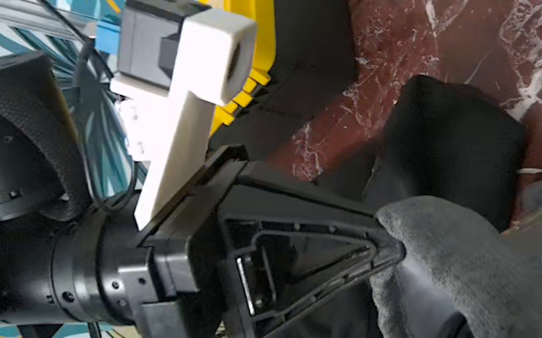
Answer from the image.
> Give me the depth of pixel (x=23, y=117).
223 millimeters
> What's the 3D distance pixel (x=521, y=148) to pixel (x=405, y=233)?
220 millimeters
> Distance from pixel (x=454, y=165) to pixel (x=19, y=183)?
284 millimeters
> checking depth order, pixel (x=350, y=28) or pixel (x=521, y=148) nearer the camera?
pixel (x=521, y=148)
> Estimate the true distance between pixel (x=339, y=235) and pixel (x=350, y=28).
473 millimeters
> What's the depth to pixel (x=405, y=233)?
198 millimeters
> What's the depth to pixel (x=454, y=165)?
357 millimeters
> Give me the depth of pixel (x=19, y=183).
227 millimeters
